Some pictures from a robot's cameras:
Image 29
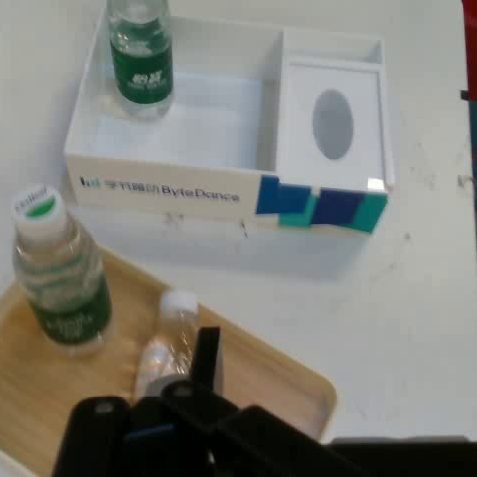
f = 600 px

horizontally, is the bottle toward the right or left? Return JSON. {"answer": "left"}
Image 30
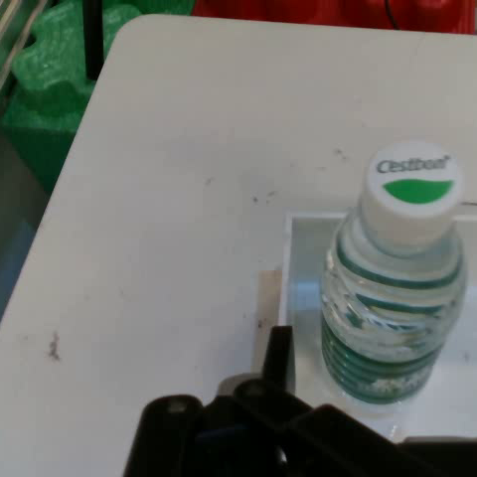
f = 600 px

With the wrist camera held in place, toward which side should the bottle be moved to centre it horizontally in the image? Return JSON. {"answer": "left"}
